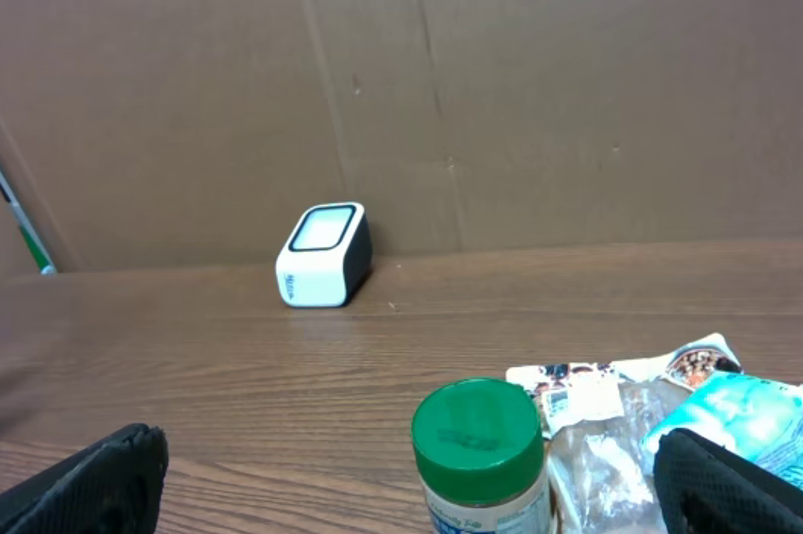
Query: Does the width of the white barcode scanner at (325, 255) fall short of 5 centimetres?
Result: no
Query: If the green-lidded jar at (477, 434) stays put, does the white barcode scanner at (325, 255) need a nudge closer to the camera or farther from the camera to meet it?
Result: closer
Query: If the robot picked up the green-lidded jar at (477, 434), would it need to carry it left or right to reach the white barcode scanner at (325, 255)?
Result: left
